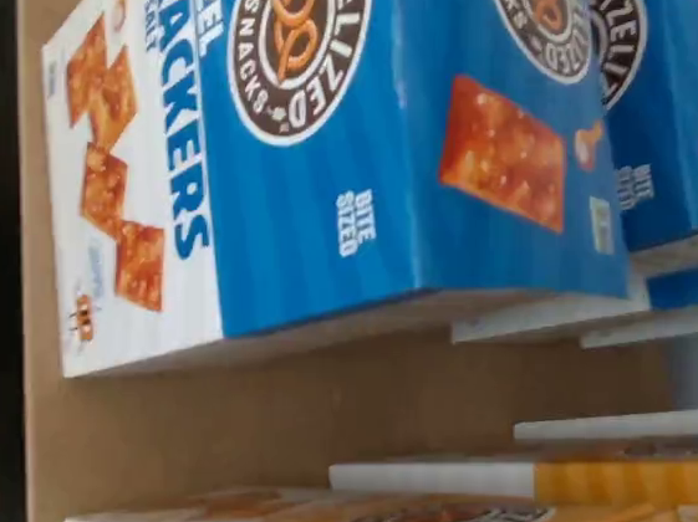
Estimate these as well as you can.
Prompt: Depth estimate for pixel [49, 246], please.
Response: About 314 millimetres.

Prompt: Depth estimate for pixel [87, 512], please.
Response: About 298 millimetres.

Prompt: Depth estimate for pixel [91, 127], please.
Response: About 278 millimetres.

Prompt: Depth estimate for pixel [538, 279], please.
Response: About 155 millimetres.

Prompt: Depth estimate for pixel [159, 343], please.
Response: About 234 millimetres.

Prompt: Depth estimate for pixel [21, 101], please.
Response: About 325 millimetres.

